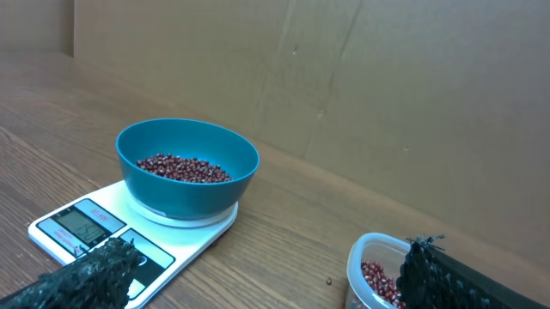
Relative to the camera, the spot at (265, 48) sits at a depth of 63.5 cm.
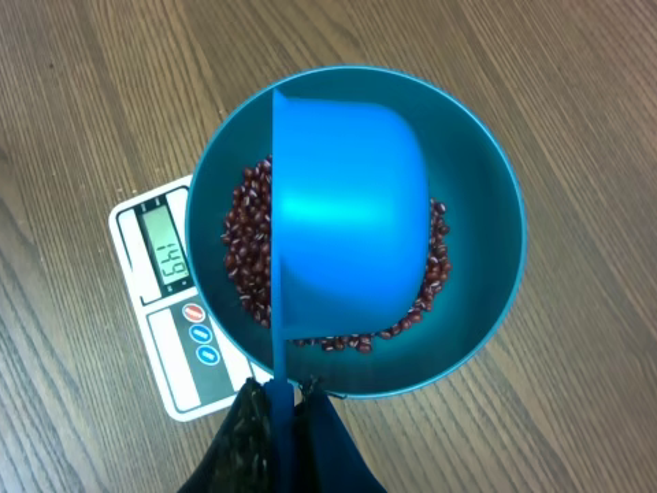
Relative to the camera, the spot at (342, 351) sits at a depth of 25.7 cm.
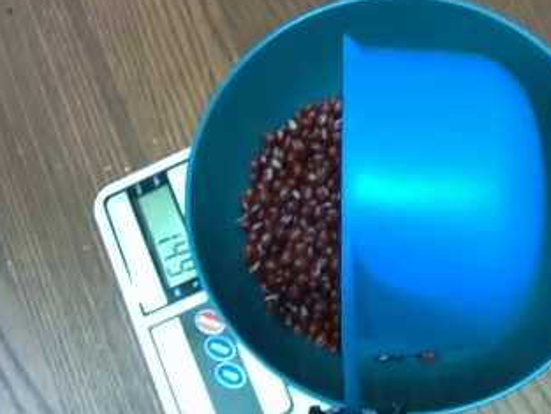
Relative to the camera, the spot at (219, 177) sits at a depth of 24.5 cm.
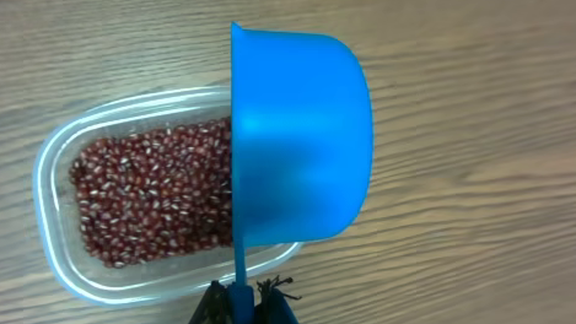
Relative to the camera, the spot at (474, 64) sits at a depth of 38.3 cm.
